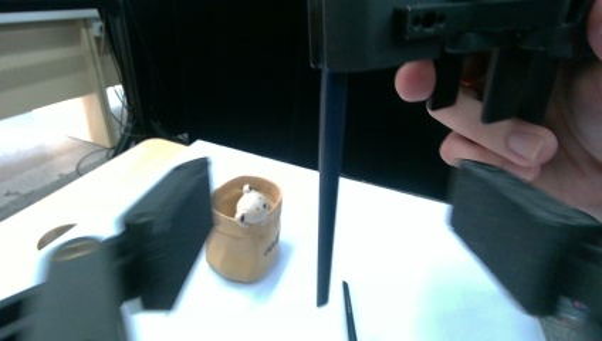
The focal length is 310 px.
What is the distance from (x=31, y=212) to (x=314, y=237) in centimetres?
35.9

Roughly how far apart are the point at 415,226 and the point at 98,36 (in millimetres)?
1753

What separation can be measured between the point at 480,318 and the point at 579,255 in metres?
0.300

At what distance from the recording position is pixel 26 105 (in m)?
1.325

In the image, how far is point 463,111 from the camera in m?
0.151

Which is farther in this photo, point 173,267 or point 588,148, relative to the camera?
point 588,148

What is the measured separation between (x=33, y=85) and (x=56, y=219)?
4.429 feet

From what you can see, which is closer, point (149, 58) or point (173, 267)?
point (173, 267)

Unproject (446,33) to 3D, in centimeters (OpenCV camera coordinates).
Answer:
(4.2, -3.9, 8.8)

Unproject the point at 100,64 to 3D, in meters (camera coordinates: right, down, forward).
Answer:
(-1.026, -0.542, 1.561)

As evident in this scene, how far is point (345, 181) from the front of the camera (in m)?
0.483

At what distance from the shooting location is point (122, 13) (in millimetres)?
1179

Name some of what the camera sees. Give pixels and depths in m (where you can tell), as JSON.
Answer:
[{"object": "dark handle", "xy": [327, 192]}, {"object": "small tan pot", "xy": [244, 228], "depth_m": 0.274}]

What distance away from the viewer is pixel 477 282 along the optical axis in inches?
13.43

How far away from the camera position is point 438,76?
13.5 cm

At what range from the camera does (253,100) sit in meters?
1.100

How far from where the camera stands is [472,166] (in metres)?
0.086

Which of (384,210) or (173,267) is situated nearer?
(173,267)
